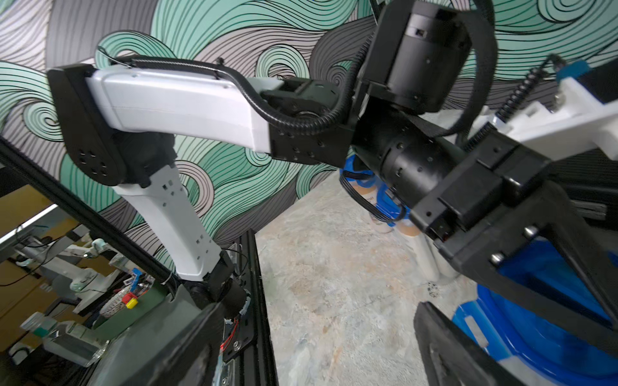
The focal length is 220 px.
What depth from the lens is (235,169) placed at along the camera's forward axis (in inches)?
27.31

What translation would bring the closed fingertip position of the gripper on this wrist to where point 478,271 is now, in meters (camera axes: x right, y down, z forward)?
(0.093, -0.007, 0.029)

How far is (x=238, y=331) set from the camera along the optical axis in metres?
0.43

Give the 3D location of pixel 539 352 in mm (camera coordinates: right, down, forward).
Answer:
(129, 86, 124)

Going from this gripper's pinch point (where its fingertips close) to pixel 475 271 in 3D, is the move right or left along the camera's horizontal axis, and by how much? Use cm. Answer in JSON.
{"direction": "right", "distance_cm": 9.2}

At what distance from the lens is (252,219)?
2.503ft

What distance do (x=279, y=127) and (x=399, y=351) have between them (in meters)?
0.30

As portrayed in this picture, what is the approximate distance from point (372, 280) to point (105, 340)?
83.9 cm

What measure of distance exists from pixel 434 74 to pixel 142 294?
0.88 metres

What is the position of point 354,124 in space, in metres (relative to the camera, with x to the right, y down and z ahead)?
(0.033, -0.050, 0.176)

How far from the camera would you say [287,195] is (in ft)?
2.56

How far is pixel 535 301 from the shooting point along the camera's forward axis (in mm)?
112

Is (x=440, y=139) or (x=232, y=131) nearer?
(x=440, y=139)

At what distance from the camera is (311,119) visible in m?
0.17

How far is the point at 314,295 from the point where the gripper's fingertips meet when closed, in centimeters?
34.5

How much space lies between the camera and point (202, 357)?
83mm

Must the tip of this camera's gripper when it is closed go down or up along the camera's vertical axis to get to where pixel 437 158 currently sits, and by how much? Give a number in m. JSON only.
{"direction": "up", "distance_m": 0.072}

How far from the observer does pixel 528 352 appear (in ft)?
0.41

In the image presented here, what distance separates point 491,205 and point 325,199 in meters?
0.54

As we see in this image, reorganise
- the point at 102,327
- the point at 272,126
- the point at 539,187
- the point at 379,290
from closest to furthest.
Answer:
the point at 539,187 → the point at 272,126 → the point at 379,290 → the point at 102,327

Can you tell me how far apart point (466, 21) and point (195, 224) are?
39.6cm

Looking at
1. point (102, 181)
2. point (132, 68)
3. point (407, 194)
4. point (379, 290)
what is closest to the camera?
point (407, 194)

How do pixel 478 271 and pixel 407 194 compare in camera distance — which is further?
pixel 407 194

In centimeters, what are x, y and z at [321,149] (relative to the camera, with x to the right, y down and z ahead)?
(0.6, -3.4, 18.9)

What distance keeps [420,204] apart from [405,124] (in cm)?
7.8

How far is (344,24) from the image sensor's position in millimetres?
682

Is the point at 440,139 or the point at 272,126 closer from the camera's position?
the point at 440,139
